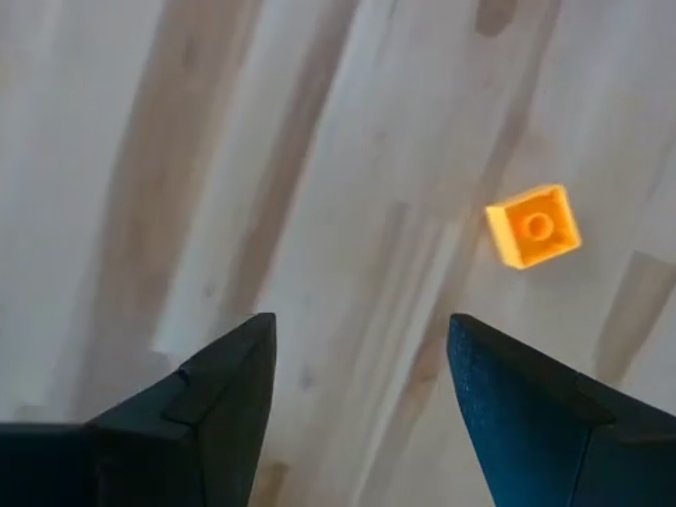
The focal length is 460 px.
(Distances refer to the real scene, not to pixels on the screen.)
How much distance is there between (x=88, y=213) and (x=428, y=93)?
0.181 meters

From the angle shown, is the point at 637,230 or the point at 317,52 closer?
the point at 317,52

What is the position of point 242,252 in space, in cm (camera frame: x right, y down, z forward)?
(-4.9, 0.0, 23.2)

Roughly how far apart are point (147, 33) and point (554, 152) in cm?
21.3

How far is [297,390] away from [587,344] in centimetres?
16.3

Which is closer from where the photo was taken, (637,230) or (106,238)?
(106,238)

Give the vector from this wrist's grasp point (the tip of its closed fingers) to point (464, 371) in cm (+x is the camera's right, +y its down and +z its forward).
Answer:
(1.9, 0.5, -1.2)

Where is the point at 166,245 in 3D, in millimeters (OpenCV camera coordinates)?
(-87, -4, 229)

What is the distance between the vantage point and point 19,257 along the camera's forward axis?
0.223 m

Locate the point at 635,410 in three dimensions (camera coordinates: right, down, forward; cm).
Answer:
(4.2, 2.2, 6.5)

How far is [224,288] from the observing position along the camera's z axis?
234 millimetres

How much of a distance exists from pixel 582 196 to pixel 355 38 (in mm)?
144

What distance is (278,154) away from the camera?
0.228 metres

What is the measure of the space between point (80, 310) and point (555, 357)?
255 millimetres

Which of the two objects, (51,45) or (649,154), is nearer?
(51,45)

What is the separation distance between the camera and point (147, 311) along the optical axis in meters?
0.232

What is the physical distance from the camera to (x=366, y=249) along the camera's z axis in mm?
238

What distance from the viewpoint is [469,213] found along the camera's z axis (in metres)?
0.240

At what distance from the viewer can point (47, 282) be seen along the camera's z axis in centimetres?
22.5

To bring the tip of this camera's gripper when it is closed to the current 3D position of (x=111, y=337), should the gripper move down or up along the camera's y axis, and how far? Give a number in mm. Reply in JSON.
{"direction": "down", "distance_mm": 23}

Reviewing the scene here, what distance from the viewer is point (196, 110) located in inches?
8.75

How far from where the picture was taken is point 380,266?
23.9cm

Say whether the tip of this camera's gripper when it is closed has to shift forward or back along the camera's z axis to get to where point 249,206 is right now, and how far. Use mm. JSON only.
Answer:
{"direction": "forward", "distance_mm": 120}

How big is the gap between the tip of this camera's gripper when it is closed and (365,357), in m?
0.140
